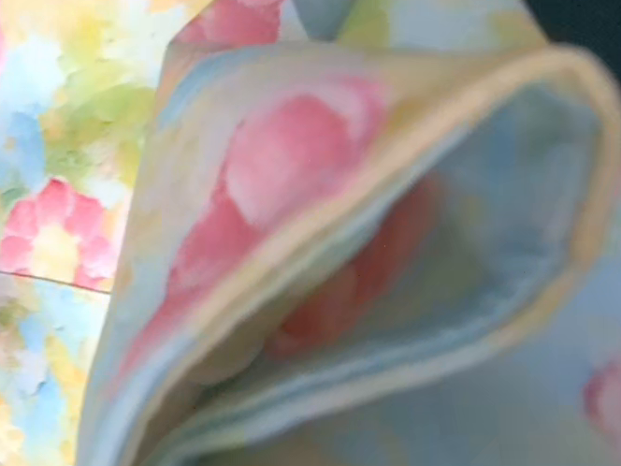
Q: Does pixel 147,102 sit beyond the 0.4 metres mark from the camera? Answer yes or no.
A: No.
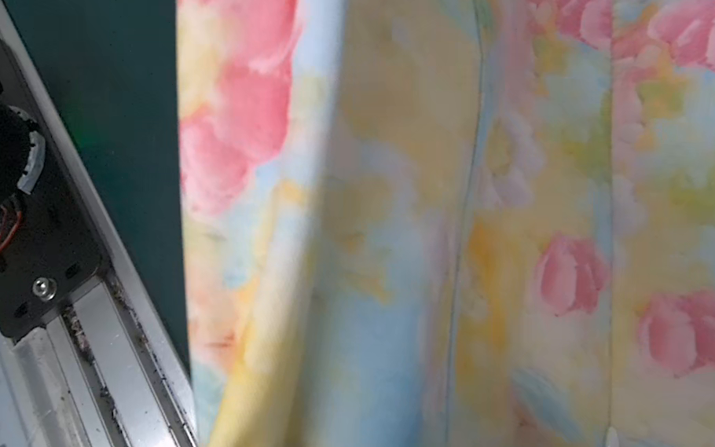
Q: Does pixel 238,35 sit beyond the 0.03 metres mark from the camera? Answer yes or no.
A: Yes.
